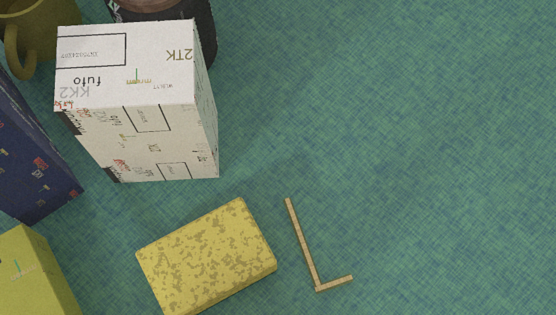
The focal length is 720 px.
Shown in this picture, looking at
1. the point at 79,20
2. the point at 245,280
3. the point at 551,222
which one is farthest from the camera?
the point at 79,20

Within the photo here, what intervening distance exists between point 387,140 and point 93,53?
28.3 cm

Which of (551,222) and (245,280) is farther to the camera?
(551,222)

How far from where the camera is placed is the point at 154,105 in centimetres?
47.2

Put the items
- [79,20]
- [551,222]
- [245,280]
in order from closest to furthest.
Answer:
[245,280] → [551,222] → [79,20]

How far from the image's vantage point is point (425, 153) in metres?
0.64

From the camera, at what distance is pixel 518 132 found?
0.65 meters

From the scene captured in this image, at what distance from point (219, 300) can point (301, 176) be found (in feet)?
0.43

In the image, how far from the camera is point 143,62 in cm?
48.1

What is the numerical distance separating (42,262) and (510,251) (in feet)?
1.27

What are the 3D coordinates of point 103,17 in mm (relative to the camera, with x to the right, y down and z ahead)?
(-168, -135, 689)

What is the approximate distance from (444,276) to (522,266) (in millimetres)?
68

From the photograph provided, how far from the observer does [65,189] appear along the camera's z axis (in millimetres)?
607

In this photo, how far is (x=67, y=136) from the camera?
0.65 meters

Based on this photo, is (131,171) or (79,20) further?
(79,20)

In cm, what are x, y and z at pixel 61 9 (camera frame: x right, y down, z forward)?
(-19.1, -13.1, 63.1)

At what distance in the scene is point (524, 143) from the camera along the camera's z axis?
2.115ft

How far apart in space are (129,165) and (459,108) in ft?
0.99

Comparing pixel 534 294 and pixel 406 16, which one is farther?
pixel 406 16

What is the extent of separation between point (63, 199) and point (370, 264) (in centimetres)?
27.1

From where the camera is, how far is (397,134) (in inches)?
25.55

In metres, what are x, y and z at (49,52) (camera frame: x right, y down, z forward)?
(-0.212, -0.097, 0.663)

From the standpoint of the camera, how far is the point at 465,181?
634 millimetres
